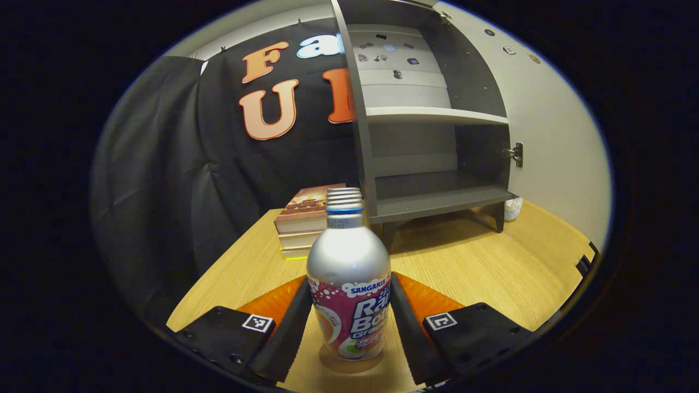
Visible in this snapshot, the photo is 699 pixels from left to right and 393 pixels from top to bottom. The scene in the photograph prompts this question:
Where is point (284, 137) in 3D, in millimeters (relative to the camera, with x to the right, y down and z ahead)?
(-303, -310, 695)

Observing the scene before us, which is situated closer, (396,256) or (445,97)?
(396,256)

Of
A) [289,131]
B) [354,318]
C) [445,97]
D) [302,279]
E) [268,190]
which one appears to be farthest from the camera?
[268,190]

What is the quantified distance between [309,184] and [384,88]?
0.55 m

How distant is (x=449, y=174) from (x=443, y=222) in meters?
0.17

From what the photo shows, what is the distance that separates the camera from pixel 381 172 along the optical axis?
550 mm

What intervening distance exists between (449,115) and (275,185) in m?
0.78

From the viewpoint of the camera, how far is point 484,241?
13.67 inches

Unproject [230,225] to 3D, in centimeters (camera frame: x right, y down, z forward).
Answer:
(-63.1, 15.0, 74.5)

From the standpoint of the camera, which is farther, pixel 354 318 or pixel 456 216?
pixel 456 216

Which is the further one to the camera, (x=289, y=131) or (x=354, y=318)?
(x=289, y=131)

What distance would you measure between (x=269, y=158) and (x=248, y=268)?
22.40 inches

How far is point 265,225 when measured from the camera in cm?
62.2

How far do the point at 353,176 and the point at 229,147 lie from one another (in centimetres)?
67.7

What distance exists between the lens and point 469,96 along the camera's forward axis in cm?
36.0

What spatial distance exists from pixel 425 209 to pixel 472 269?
0.19m

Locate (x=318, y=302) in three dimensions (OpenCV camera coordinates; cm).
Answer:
(-2.5, 8.5, 10.6)

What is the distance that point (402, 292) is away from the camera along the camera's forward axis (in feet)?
0.34

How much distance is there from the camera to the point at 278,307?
0.09 meters

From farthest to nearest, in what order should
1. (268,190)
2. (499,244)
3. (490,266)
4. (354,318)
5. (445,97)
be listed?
(268,190) → (445,97) → (499,244) → (490,266) → (354,318)

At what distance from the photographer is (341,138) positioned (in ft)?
2.27

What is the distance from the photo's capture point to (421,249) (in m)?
0.39

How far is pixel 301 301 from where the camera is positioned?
0.10 meters
